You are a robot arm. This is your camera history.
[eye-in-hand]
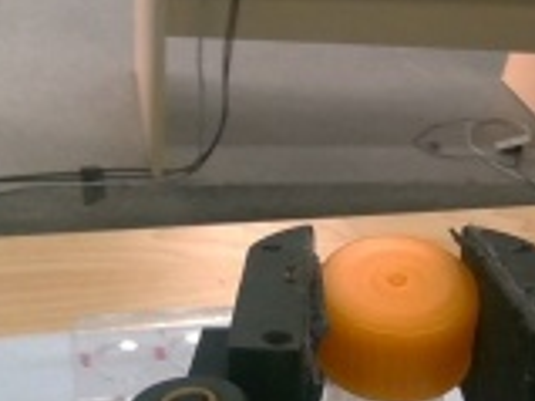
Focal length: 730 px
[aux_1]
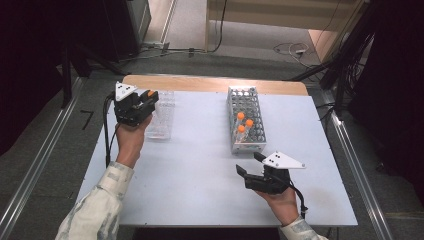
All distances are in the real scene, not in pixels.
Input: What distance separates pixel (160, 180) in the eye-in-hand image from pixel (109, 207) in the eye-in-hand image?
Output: Approximately 0.15 m
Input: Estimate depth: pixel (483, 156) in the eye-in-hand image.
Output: Approximately 1.88 m
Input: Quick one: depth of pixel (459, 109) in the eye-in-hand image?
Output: Approximately 2.10 m
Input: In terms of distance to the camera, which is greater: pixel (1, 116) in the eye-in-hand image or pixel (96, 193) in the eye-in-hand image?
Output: Pixel (1, 116) in the eye-in-hand image
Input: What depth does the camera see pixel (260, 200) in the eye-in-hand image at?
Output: Approximately 1.61 m
